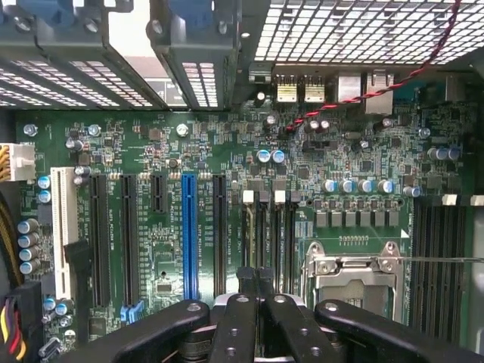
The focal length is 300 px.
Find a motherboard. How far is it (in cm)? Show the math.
Position in the image: (178, 200)
Endpoints: (21, 231), (412, 221)
Size in pixels = √((412 - 21)² + (231 - 221)²) = 391 px
True size ≈ 27.1 cm
Depth = focal length × true size / size in pixels = 300 × 27.1 / 391 = 20.8 cm
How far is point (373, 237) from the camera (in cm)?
21.5
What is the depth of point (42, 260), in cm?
20.3
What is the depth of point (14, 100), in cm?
16.9
